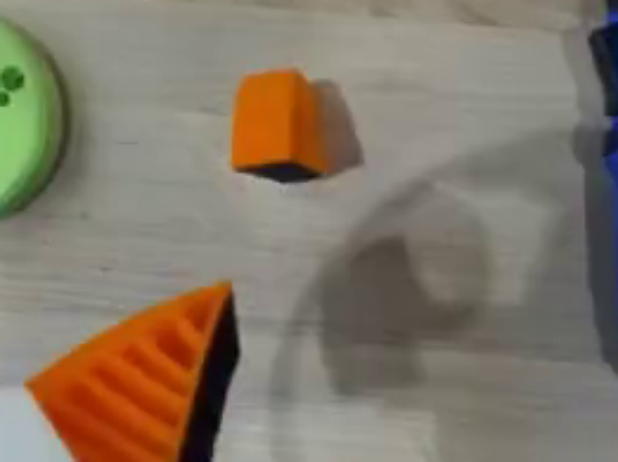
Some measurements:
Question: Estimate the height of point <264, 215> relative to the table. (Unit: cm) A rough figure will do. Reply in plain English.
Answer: Its height is 0 cm.

